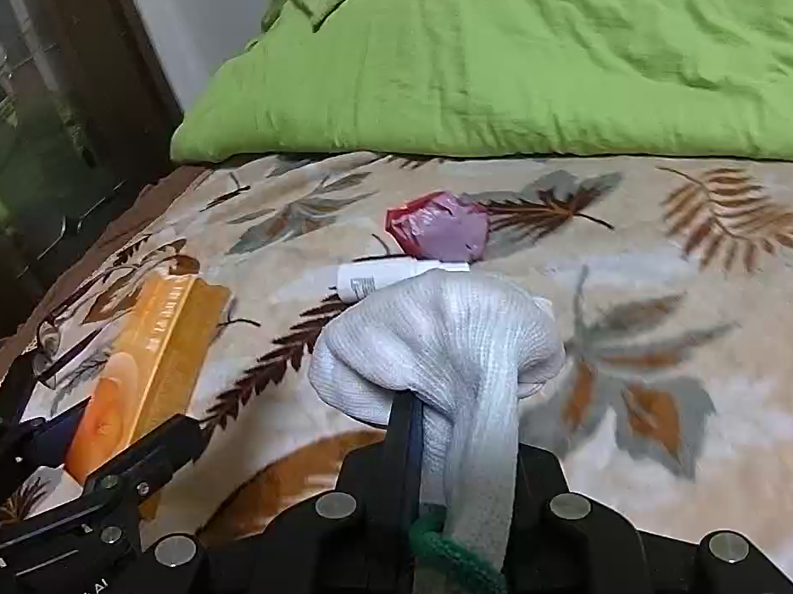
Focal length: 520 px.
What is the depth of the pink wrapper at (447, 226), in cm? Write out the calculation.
Physical size ≈ 7.5 cm
Opposite edges: (386, 219), (487, 231)
Apparent size = √((487 - 386)² + (231 - 219)²) = 102 px
Distance = focal length · physical size / apparent size = 520 · 7.5 / 102 = 38.2 cm
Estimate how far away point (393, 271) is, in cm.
37.5
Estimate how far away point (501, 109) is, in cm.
50.9
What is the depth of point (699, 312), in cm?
29.6
